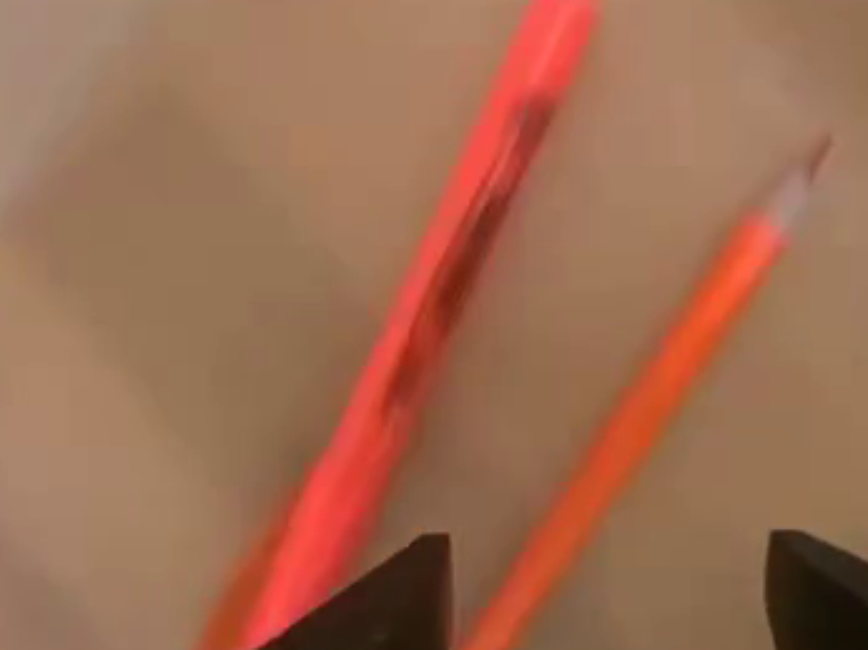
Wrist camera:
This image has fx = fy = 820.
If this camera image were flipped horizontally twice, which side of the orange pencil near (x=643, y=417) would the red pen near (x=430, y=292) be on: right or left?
Left.

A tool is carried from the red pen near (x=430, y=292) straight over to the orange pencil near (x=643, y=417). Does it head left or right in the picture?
Right.

